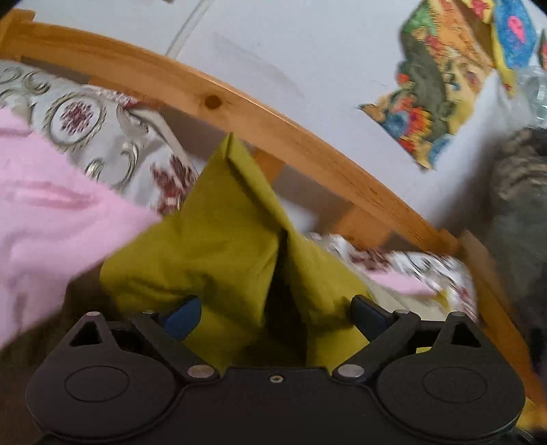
[request] The point at (440, 216) is how far from the camera? A rough figure will do.
[reply] 0.59 metres.
[request] Which sits further from the lens, the patterned bedspread located at (79, 120) or the wooden bed rail located at (239, 110)?
[reply] The wooden bed rail.
[request] Estimate the depth separation of the point at (407, 229) relative to the point at (184, 73). A rough figure will do.
[reply] 0.23 metres.
[request] Determine whether the point at (118, 117) is positioned at a distance of less than 0.47 metres from the camera. (yes/no)
[reply] Yes.
[request] When you look at this photo, can you tell me which of the two, the point at (104, 407) or the point at (97, 236), is positioned farther away from the camera that took it?
[reply] The point at (97, 236).
[request] I'd like the distance from the camera to the point at (136, 381). A rough figure will do.
[reply] 0.05 metres.
[request] distance the wooden bed rail located at (239, 110) and the point at (136, 381)
A rough figure will do.
[reply] 0.32 metres.
[request] Please estimate how far the point at (440, 216) lies from the patterned bedspread located at (79, 120). A rough figure will do.
[reply] 0.76 metres.
